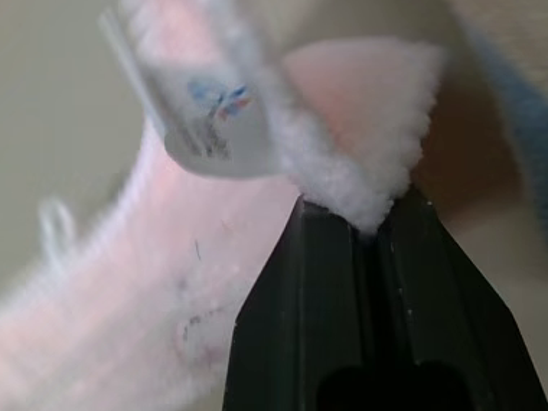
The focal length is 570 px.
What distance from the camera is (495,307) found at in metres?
0.07

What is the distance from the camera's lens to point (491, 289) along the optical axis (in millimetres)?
70

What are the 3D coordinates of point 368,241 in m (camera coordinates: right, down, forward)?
(0.013, 0.005, 0.076)

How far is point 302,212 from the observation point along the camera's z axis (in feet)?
0.25

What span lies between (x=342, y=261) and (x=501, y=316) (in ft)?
0.07

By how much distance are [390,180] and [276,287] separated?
2.2cm

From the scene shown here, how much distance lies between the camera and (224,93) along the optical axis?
0.387 feet

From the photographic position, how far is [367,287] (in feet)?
0.23

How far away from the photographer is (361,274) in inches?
2.83

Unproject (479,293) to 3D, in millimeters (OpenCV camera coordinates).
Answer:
(25, 11, 69)

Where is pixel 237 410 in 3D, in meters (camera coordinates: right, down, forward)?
(-0.004, 0.021, 0.061)

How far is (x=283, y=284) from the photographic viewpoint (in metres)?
0.07

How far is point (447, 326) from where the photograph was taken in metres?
0.06

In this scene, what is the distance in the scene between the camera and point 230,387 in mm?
63
